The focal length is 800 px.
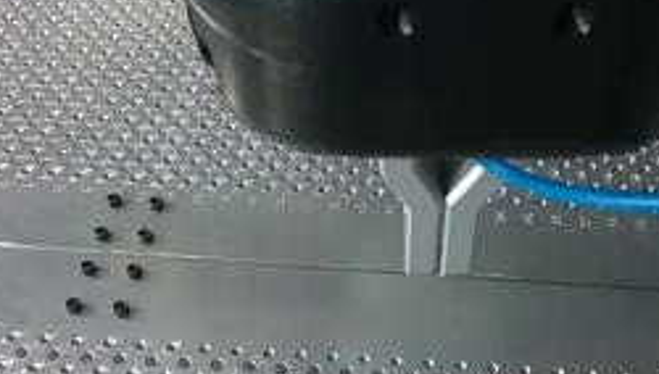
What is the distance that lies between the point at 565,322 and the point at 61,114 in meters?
0.416

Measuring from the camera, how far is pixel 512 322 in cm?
50.7

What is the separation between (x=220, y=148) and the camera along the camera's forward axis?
62.0 centimetres

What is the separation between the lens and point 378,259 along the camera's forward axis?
0.545 meters

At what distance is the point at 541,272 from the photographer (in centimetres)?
53.3

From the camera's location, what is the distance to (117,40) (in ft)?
2.342

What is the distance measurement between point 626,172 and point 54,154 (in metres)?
0.432

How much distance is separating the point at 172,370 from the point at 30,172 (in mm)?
210

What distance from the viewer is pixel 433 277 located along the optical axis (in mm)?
532

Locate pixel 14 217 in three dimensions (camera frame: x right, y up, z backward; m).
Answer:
(-0.220, -0.022, -0.579)

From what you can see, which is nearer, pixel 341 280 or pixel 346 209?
pixel 341 280

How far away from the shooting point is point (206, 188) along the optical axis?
1.948ft

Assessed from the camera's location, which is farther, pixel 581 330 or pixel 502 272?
pixel 502 272

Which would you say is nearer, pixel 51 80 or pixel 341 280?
pixel 341 280

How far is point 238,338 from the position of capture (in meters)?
0.506

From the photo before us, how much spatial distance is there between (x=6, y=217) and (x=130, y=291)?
0.116 meters

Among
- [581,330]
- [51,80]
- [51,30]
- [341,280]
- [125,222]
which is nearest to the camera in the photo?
[581,330]

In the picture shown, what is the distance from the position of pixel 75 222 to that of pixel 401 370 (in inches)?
10.02

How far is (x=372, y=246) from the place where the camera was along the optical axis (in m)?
0.552

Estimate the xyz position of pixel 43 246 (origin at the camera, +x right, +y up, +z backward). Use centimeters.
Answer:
(-19.4, -4.1, -56.1)

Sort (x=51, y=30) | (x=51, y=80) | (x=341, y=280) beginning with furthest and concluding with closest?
(x=51, y=30) > (x=51, y=80) > (x=341, y=280)

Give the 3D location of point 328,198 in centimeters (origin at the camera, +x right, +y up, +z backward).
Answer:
(-0.1, -0.9, -58.4)

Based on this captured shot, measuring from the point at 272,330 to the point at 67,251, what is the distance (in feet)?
0.516
